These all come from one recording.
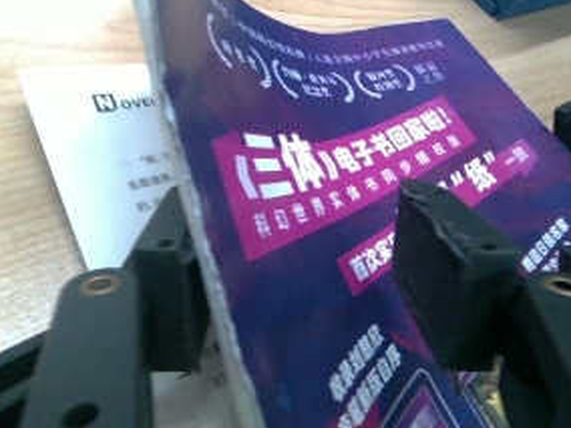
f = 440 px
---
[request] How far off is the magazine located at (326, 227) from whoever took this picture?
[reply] Looks like 0.122 meters.
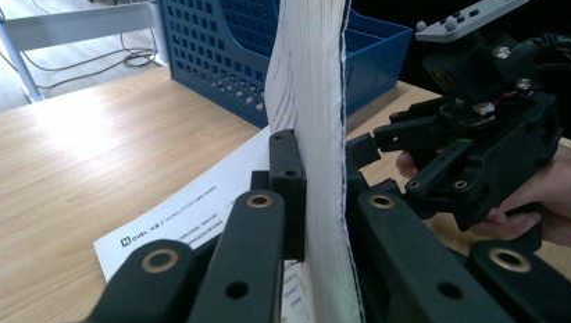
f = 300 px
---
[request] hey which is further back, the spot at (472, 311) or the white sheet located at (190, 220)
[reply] The white sheet located at (190, 220) sits farther back.
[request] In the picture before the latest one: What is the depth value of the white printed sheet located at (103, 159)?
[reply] I'd estimate 0.122 meters.
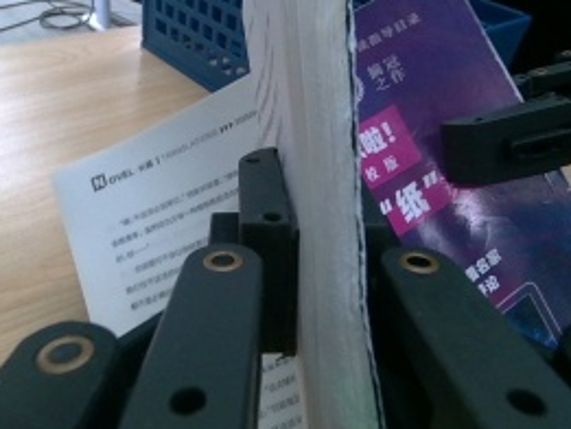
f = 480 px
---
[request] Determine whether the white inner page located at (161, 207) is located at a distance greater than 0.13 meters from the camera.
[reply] Yes.
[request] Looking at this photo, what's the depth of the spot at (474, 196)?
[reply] That's 0.174 meters.
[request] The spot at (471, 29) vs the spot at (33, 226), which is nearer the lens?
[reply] That's the spot at (471, 29).
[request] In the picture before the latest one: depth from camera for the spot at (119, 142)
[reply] The spot at (119, 142) sits about 0.330 meters away.
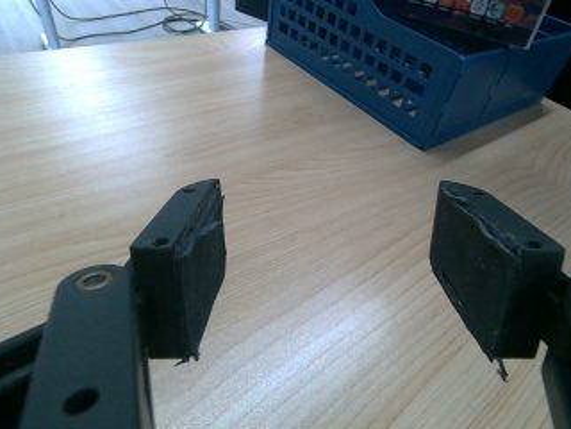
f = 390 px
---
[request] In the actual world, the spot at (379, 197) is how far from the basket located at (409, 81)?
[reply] Somewhere around 0.125 meters.
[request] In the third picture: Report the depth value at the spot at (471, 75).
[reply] Around 0.176 meters.
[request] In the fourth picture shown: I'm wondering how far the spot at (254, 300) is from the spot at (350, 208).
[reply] Around 0.107 meters.
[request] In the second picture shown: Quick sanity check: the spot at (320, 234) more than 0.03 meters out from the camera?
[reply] Yes.
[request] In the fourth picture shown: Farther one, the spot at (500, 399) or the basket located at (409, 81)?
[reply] Farther: the basket located at (409, 81)
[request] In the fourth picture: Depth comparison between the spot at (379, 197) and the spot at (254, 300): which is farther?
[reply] I think the spot at (379, 197).
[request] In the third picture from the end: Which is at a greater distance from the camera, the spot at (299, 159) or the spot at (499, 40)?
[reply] The spot at (499, 40) is farther.
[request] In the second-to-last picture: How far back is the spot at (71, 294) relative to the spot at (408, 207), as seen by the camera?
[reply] 0.048 meters.
